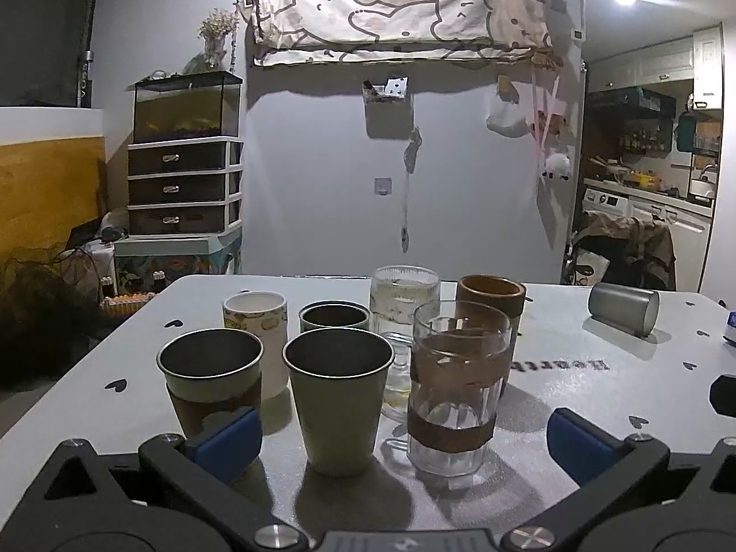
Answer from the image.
Prompt: Scanning the photo from top to bottom, do you reach the white mug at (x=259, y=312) after the green cup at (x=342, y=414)?
Response: No.

Prompt: A scan reads the image's pixels row by row starting from the top. Which does it reach first, the white mug or the green cup?
Response: The white mug.

